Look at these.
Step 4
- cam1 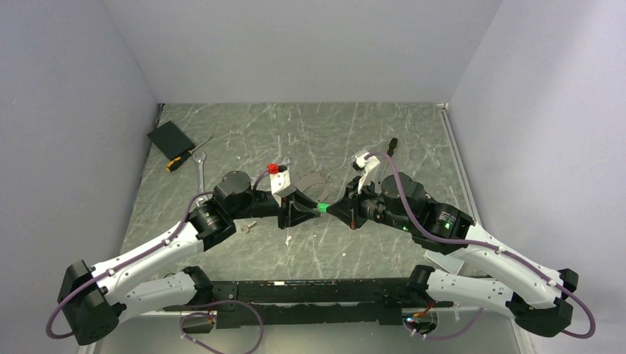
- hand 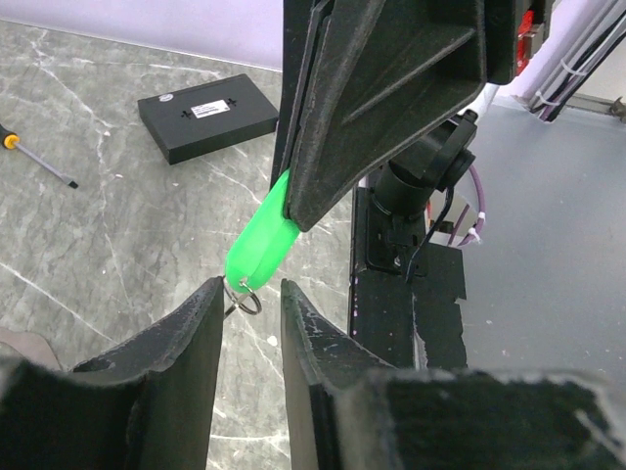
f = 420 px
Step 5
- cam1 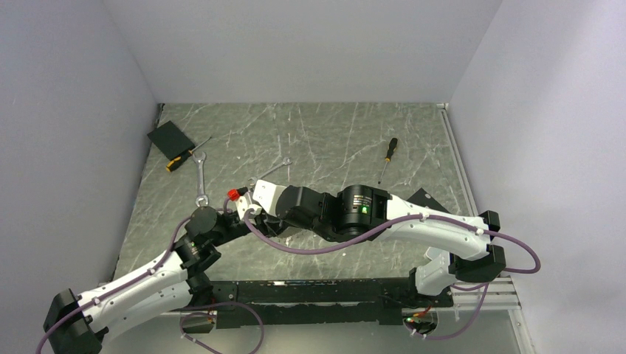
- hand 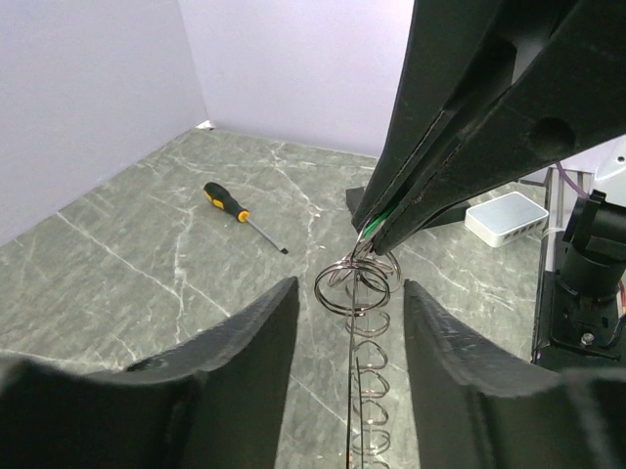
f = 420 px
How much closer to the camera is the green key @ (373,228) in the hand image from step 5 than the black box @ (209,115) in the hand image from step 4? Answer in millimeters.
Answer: 407 mm
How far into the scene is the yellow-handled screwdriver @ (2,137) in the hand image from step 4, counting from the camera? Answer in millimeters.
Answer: ~491 mm
